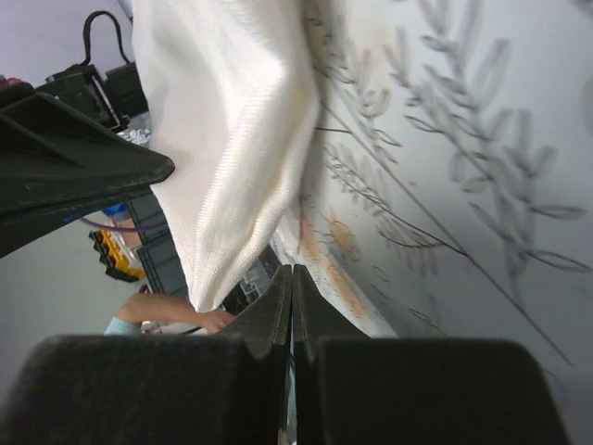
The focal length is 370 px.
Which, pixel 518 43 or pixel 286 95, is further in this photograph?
pixel 286 95

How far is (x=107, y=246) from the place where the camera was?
8.465 ft

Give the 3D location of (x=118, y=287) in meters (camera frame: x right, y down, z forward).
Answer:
(-1.284, 0.440, 2.599)

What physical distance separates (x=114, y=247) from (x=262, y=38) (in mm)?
2812

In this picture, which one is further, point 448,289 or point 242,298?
point 242,298

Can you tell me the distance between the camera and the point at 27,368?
1.26 inches

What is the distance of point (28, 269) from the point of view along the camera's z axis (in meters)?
2.49

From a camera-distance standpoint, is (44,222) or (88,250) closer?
(44,222)

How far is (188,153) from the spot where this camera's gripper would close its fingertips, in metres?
0.08

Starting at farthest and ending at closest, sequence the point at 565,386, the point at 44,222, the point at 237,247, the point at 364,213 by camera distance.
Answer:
the point at 44,222
the point at 237,247
the point at 364,213
the point at 565,386

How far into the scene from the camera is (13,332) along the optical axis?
238.8 centimetres

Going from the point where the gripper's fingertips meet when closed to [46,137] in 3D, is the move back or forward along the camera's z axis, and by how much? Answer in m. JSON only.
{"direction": "forward", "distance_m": 0.027}

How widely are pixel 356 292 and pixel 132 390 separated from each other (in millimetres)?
124

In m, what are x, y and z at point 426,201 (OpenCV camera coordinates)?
(0.027, -0.005, 0.075)

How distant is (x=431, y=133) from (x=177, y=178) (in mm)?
135

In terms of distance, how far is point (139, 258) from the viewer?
2461mm

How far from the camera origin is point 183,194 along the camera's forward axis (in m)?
0.16

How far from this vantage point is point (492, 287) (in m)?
0.07

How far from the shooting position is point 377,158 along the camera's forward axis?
0.08 metres

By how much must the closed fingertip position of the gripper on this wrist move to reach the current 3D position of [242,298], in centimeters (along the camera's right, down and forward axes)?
(-16.1, 19.6, 93.4)

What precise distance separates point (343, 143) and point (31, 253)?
3.08 metres

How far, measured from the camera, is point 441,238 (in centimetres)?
7.6

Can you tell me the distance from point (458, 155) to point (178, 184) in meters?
0.14

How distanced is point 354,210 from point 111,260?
278.6 cm

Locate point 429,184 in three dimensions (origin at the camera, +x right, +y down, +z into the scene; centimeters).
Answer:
(2.6, -0.8, 7.1)

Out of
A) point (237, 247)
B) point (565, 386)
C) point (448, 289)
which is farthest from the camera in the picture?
point (237, 247)

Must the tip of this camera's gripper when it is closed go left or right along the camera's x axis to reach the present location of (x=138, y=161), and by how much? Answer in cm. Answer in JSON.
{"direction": "left", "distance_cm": 7.2}
